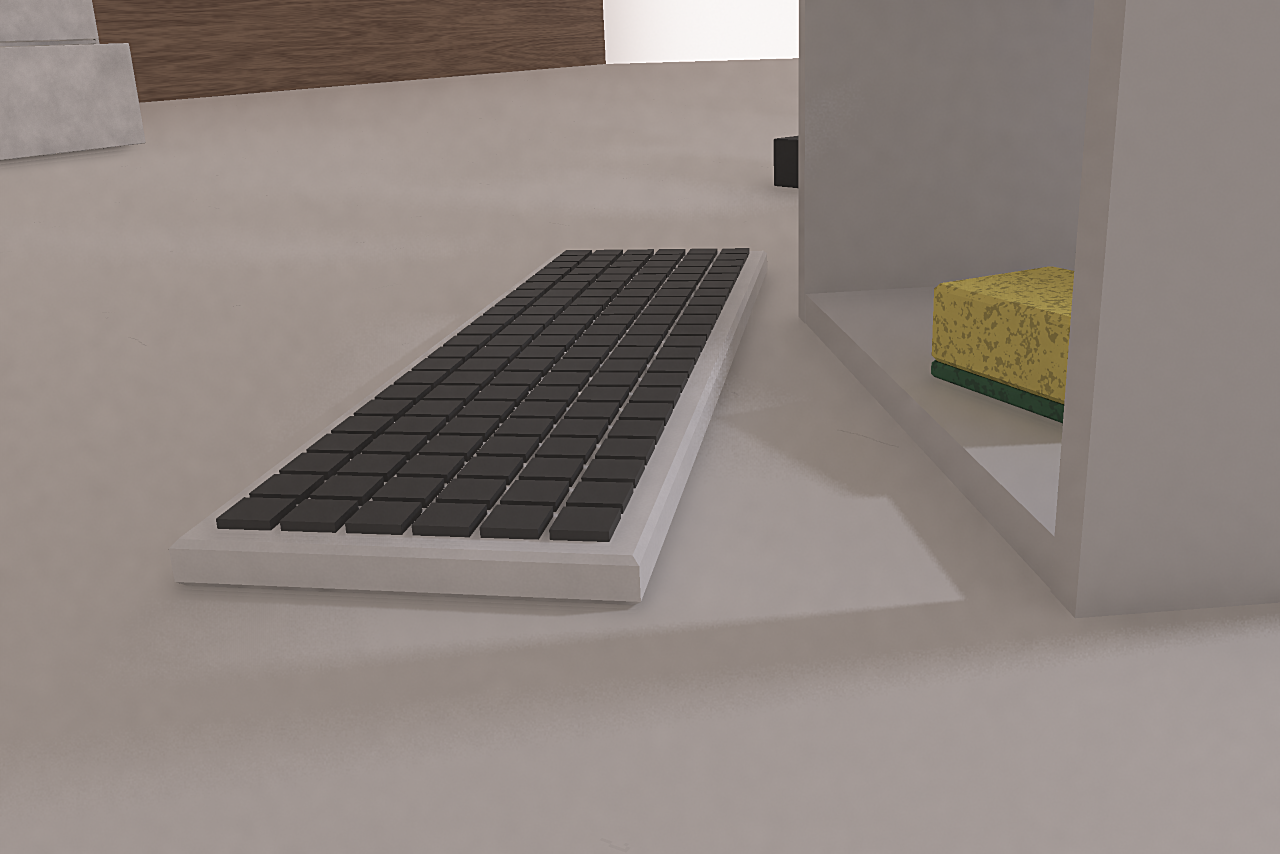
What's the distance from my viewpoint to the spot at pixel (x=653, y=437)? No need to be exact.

377mm.

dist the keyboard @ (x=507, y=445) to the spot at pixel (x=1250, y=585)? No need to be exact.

212mm.

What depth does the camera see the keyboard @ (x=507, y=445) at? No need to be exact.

374mm.

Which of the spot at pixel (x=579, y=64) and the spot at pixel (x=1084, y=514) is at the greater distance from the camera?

The spot at pixel (x=579, y=64).

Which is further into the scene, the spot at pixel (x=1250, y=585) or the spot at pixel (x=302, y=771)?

The spot at pixel (x=1250, y=585).

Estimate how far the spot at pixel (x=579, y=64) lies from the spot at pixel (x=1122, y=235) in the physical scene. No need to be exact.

5802mm.

